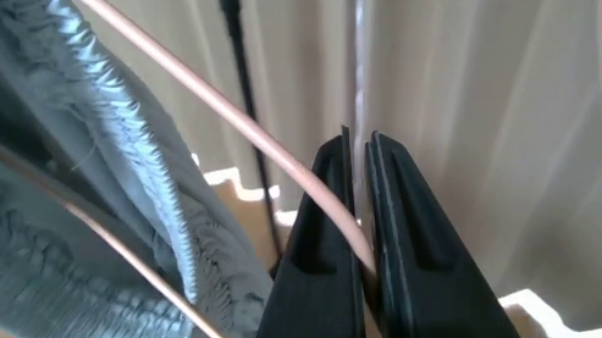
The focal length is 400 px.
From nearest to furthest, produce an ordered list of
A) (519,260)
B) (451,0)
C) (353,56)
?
(451,0), (353,56), (519,260)

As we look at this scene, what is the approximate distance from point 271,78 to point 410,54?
1.100 feet

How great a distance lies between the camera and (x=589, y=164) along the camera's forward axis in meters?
0.61

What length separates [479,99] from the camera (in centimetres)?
63.7

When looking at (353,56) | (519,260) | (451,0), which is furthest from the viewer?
(519,260)

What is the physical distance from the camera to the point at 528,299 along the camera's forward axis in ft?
3.08

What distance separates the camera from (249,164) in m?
1.11

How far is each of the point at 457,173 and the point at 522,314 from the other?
1.628 ft

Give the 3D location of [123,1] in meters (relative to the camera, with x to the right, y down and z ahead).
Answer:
(-0.369, -0.352, 0.860)

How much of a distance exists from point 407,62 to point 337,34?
12.6 cm

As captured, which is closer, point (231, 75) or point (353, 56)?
point (353, 56)

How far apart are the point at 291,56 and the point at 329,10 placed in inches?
6.17

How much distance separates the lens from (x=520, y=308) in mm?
978

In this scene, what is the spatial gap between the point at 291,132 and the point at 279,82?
14.6 cm

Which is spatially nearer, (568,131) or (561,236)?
(568,131)

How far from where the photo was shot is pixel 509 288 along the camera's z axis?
95.3 centimetres

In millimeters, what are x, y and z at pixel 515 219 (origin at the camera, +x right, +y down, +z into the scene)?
(433, 101, 765)

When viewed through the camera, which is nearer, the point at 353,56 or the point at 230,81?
the point at 353,56

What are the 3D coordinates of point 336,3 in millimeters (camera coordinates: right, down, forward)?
(59, -266, 632)

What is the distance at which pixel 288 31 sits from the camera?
74.5cm

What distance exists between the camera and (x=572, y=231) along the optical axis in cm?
72.5

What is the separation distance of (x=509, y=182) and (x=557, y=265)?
0.863 ft

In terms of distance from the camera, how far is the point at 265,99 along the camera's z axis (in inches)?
36.06
